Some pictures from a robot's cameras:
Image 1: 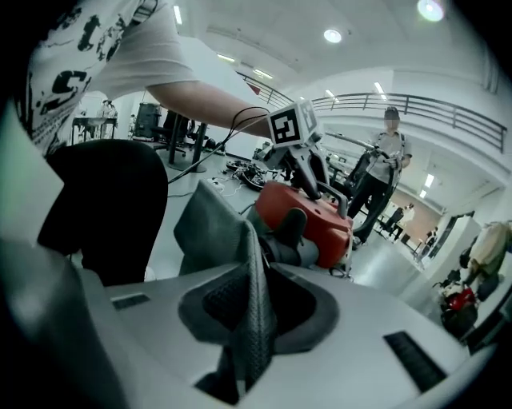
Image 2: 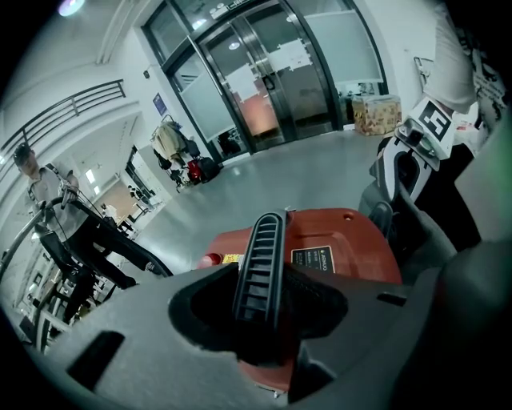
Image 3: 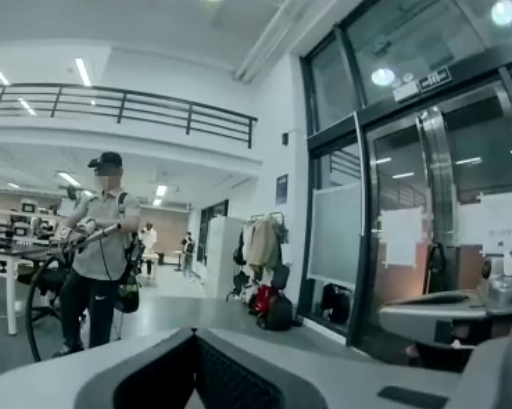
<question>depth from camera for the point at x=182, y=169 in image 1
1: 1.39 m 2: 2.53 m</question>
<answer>1: 1.39 m</answer>
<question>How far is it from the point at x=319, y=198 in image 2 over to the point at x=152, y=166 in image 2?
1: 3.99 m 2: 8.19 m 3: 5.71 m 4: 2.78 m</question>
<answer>1: 3.99 m</answer>
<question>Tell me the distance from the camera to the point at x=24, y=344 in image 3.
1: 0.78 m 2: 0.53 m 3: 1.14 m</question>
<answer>1: 0.78 m</answer>
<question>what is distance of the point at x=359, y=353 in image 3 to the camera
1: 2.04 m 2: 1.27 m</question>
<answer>1: 2.04 m</answer>
